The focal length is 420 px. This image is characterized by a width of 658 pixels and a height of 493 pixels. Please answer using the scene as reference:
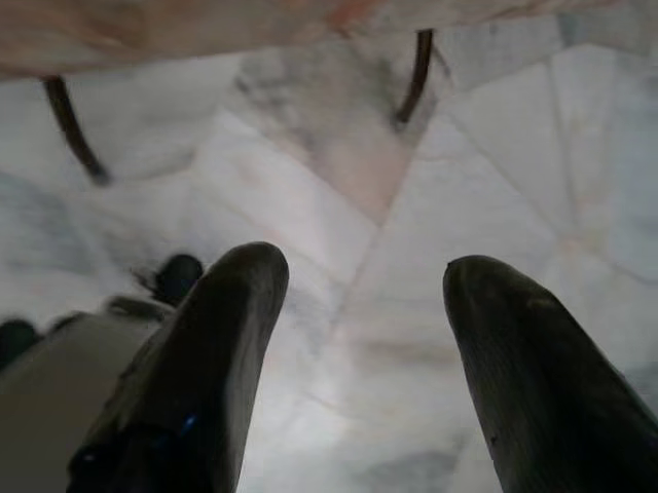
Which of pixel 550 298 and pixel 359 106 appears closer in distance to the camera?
pixel 550 298

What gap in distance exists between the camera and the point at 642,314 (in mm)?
848

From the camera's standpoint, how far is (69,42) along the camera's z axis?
0.980ft

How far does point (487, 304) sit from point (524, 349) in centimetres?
1.5

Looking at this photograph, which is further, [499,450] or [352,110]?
[352,110]

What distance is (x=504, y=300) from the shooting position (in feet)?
0.249

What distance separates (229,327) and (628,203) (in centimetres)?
101.5

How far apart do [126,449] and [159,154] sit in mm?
591

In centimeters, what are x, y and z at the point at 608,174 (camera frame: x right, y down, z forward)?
(58.3, -13.8, 83.0)

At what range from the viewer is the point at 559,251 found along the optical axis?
79.0 centimetres

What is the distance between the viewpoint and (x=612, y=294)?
831mm

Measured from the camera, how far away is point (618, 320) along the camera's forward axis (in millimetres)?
836

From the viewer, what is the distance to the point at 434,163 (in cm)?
68.1

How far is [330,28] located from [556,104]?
0.616m

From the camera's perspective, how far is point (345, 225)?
654 mm

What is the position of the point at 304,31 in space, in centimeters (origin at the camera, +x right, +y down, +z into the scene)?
(-2.0, -18.8, 36.3)

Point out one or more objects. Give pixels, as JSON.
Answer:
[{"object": "pale marble-tiled floor", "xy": [339, 236]}]

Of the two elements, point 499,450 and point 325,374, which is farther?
point 325,374
